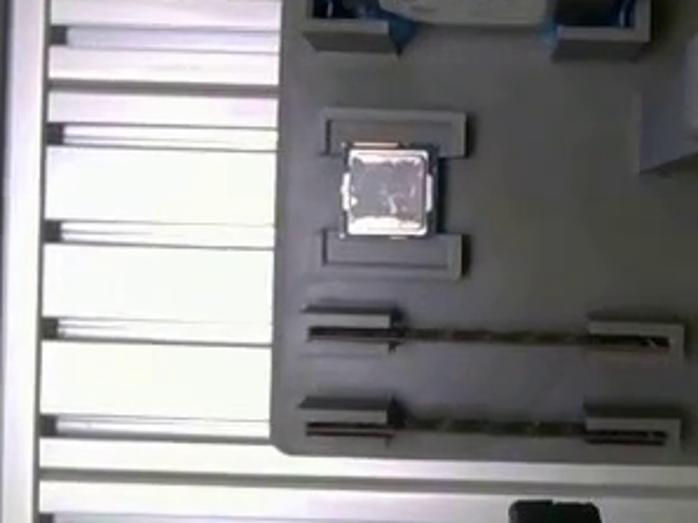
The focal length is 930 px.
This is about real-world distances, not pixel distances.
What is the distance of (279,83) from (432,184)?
0.241ft

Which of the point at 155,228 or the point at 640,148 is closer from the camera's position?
the point at 640,148

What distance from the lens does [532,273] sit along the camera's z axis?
1.177 ft

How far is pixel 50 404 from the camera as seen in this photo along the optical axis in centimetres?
39.7

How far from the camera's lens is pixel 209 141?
38.4 centimetres

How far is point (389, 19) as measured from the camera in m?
0.346

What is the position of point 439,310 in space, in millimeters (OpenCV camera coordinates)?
(36, 19, 364)

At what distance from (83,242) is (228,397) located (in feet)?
0.283

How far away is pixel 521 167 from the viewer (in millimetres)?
358

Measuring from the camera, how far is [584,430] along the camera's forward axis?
348 millimetres

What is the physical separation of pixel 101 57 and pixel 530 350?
20.8 cm

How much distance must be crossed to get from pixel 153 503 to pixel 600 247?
208mm

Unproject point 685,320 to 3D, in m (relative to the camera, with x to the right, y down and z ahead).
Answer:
(0.132, 0.023, 0.351)

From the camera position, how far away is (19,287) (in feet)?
1.302

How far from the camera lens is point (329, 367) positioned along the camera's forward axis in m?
0.370

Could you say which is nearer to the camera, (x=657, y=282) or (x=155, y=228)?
(x=657, y=282)

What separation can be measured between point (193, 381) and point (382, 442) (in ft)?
0.281

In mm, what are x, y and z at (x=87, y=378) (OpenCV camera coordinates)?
(-104, 47, 395)

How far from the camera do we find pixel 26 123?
0.394 m

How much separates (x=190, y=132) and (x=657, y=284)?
0.196 meters

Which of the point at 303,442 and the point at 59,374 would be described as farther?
the point at 59,374
